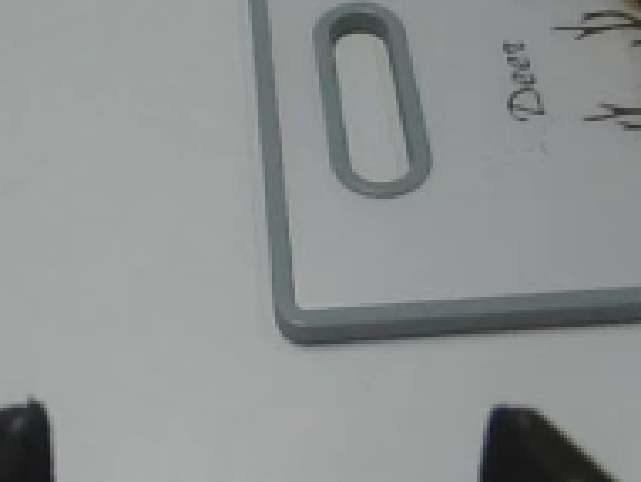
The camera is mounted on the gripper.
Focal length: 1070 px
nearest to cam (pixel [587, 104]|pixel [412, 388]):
pixel [412, 388]
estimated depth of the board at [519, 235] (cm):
41.5
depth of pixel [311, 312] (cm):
39.6
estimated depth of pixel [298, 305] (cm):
39.8
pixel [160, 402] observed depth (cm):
37.8
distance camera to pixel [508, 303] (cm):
39.8
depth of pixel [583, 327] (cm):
39.6
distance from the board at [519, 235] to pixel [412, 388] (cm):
7.7
